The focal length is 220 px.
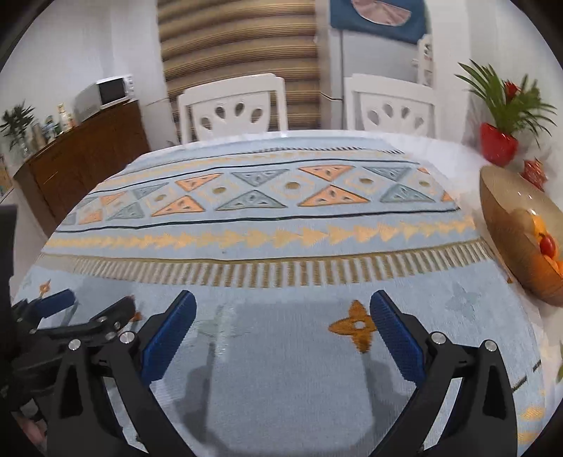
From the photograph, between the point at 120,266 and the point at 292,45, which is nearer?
the point at 120,266

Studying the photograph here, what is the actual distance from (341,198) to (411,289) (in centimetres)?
13.8

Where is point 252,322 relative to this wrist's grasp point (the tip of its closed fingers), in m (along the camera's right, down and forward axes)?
(-0.022, 0.029, 0.018)

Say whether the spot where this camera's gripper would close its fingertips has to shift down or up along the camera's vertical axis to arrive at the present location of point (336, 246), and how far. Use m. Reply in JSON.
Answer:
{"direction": "up", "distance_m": 0.023}

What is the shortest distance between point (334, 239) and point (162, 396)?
0.655 feet

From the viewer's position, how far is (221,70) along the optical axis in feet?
4.339

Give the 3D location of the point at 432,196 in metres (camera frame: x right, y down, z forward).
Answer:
(0.209, -0.050, 0.245)

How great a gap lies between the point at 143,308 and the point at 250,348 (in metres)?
0.105

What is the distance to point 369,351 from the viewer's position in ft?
0.400

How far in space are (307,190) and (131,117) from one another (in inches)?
69.76

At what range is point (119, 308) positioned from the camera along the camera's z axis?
0.122 m

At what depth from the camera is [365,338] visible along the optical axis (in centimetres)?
13.0

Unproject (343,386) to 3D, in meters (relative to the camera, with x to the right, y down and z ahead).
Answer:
(0.038, 0.096, 0.106)

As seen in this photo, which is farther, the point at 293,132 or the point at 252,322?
the point at 293,132

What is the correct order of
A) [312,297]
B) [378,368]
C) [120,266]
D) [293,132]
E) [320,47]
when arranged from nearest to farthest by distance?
[378,368]
[312,297]
[120,266]
[293,132]
[320,47]

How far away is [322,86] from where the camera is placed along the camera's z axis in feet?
3.700

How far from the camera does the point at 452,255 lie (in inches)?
6.70

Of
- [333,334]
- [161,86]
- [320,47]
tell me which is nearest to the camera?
[333,334]

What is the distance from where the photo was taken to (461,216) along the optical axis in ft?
0.691

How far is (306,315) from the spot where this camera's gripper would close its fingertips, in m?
0.036

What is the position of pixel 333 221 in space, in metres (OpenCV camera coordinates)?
(0.055, -0.011, 0.225)

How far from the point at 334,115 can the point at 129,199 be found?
3.458 ft

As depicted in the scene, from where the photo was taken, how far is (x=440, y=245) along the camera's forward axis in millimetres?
183

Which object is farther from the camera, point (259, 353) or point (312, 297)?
point (312, 297)

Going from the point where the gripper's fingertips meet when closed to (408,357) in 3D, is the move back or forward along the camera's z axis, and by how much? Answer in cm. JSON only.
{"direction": "back", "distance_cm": 6.6}

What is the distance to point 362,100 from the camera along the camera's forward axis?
0.554m

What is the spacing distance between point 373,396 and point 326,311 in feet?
0.239
